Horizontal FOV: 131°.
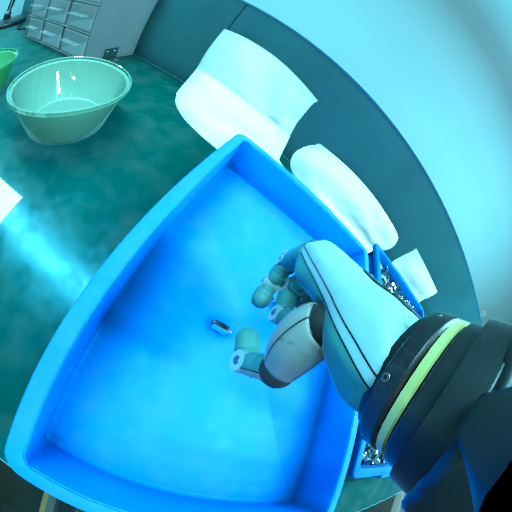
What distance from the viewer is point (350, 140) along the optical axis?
14.89 inches

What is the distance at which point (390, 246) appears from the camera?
0.52m

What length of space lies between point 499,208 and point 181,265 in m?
1.70

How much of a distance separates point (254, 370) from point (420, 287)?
684mm

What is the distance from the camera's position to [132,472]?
0.10 meters

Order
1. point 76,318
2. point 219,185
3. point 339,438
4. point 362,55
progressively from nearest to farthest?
point 76,318
point 339,438
point 219,185
point 362,55

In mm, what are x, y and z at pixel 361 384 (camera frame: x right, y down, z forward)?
(35, 43, 60)

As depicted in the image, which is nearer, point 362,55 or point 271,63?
point 271,63

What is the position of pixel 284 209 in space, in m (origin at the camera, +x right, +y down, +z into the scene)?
(0.045, -0.073, 0.346)

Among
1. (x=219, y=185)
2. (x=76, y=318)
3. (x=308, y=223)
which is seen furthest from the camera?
(x=308, y=223)

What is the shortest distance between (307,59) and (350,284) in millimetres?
419

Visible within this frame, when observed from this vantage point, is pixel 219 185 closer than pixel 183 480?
No

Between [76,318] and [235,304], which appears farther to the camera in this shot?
[235,304]

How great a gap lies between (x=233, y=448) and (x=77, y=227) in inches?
10.16

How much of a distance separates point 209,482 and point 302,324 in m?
0.19

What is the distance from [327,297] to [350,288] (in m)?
0.01

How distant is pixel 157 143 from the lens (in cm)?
26.4

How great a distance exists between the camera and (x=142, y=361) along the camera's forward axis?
15.4 cm

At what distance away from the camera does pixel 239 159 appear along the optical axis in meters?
0.30

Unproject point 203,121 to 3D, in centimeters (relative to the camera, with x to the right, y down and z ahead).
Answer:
(-8.7, -22.2, 31.7)

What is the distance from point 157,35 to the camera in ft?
0.93

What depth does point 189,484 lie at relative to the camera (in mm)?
117

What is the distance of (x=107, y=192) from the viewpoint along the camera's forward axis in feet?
0.64
